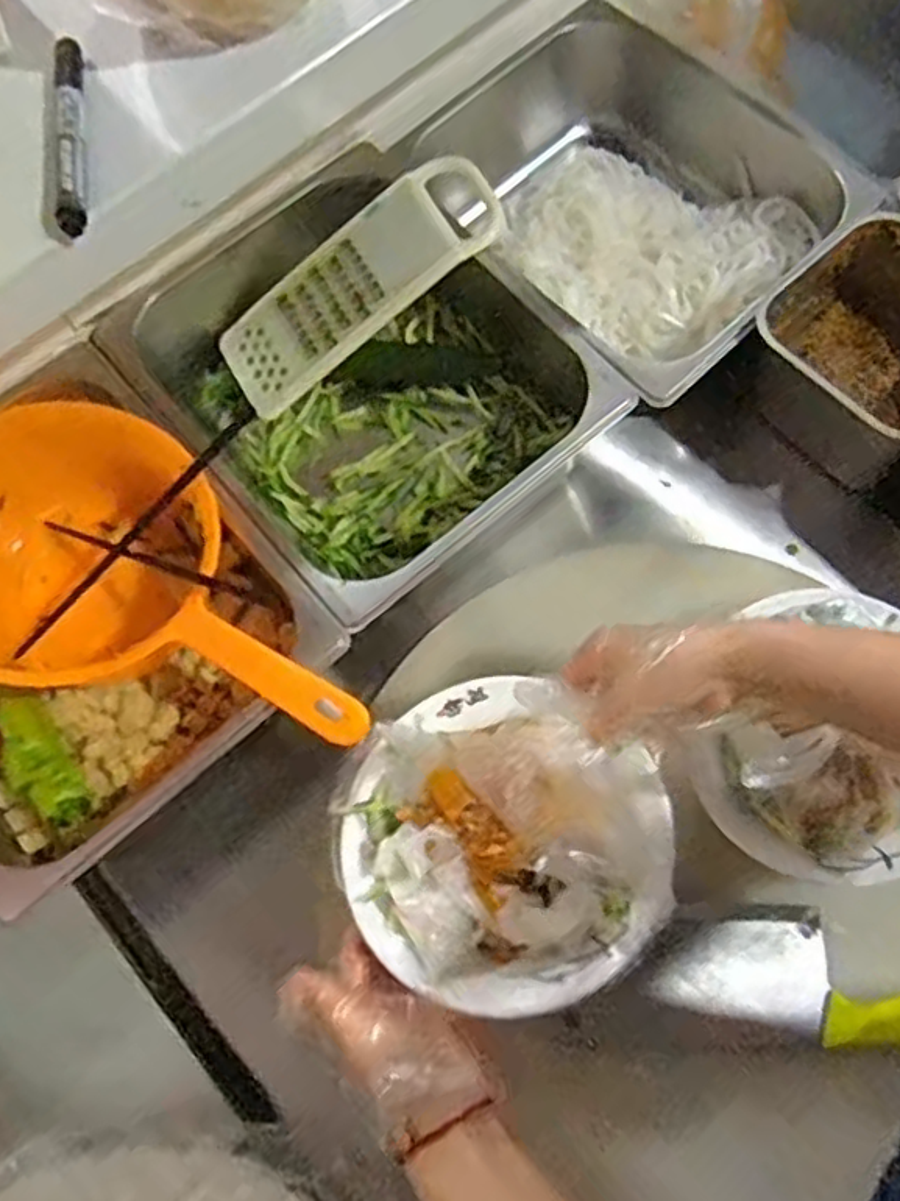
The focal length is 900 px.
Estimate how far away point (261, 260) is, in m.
0.641
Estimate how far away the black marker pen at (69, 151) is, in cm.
51.8
